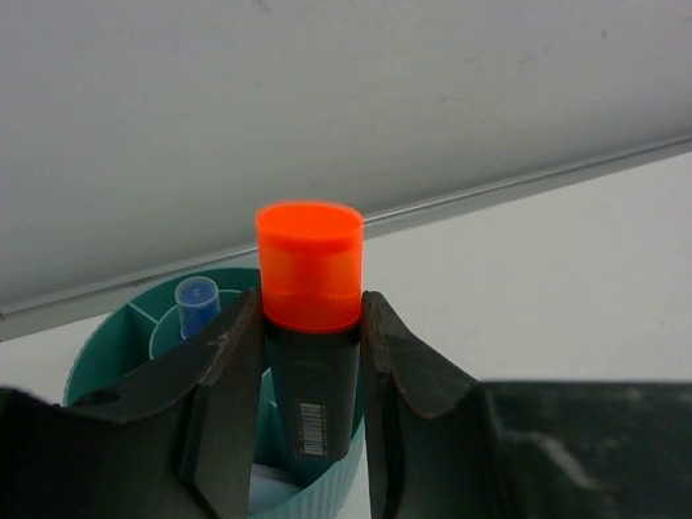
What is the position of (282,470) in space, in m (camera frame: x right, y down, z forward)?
(-0.029, 0.097, 0.236)

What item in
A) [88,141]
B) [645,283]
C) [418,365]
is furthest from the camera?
[645,283]

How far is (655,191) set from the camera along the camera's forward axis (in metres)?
0.568

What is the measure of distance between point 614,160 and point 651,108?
8.8 centimetres

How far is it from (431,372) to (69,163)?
394 mm

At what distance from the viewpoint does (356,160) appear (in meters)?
0.515

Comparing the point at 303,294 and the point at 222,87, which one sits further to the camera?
the point at 222,87

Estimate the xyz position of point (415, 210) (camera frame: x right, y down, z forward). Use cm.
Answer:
(7.4, -5.3, 55.2)

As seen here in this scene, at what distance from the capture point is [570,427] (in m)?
0.033

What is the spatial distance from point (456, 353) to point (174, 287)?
20.9cm

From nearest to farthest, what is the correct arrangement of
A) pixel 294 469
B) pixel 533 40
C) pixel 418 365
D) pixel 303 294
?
pixel 418 365 → pixel 303 294 → pixel 294 469 → pixel 533 40

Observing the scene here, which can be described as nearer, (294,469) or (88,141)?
(294,469)

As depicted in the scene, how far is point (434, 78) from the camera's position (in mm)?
497

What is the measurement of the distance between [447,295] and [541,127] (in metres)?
0.289

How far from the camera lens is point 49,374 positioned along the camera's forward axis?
350 millimetres

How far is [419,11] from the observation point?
44.7 cm

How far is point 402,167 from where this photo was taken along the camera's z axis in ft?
1.797

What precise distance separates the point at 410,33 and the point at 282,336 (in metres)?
0.393

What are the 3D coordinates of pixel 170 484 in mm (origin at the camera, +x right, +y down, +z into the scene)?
(-24, 30, 69)

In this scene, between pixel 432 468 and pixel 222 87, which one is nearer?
pixel 432 468

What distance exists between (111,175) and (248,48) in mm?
152

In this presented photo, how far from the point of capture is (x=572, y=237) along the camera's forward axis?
19.57 inches

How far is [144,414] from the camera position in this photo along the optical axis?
0.210 ft
